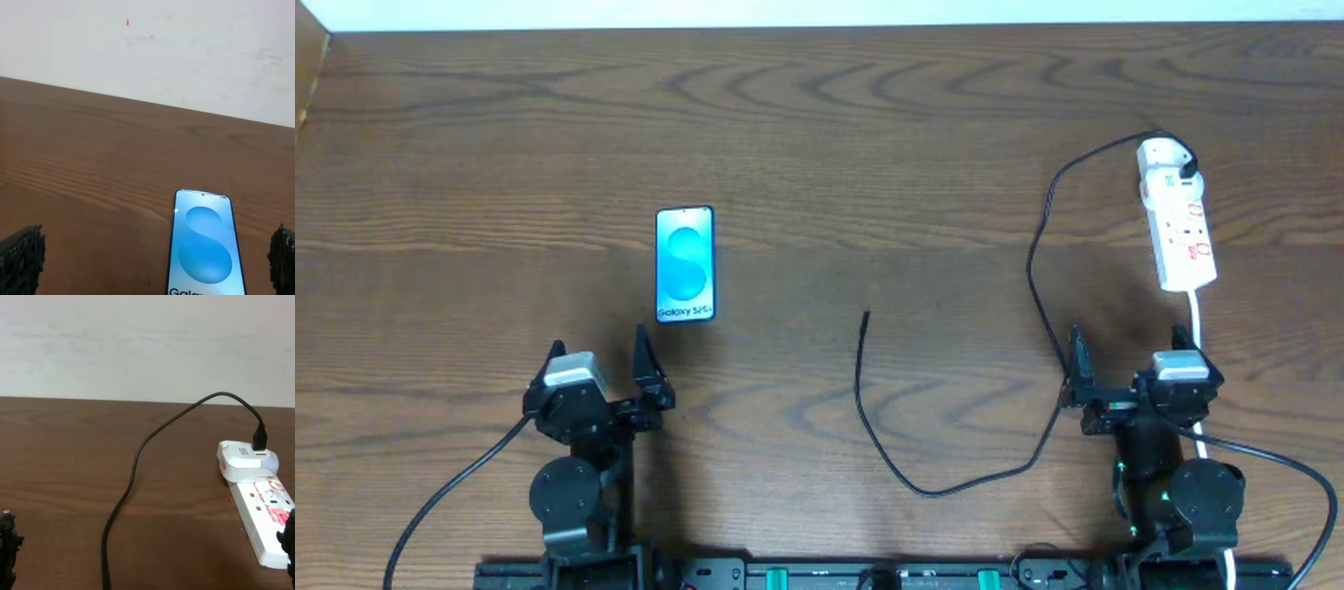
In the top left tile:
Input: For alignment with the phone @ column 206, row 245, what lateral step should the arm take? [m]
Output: Right 0.052 m.
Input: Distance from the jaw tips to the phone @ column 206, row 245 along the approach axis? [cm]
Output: About 14.1 cm.
